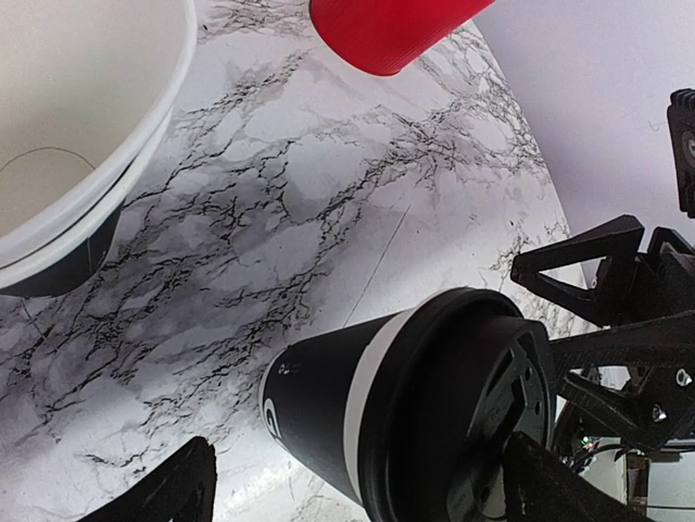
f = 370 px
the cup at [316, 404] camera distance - 0.11 m
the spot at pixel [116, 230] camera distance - 0.15 m
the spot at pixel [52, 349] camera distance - 0.12 m
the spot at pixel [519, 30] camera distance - 0.47 m
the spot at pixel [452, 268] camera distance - 0.29 m
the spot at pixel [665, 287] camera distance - 0.14 m
